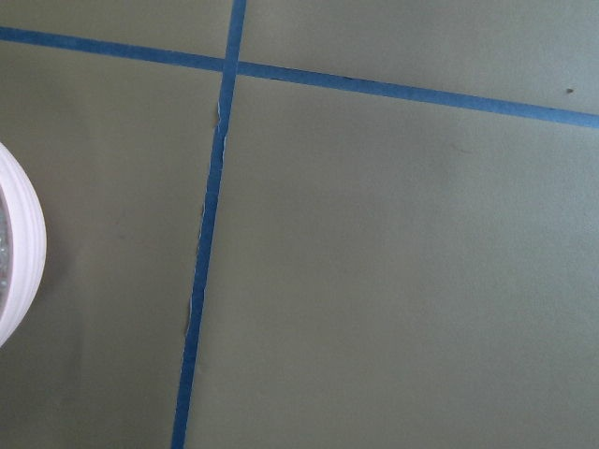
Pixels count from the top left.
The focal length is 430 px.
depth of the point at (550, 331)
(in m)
about 0.337 m
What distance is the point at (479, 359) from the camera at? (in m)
about 0.336 m
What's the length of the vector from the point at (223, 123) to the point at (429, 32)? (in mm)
about 171 mm
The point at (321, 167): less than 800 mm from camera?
yes
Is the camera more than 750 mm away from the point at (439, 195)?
no
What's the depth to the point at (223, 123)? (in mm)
about 325 mm
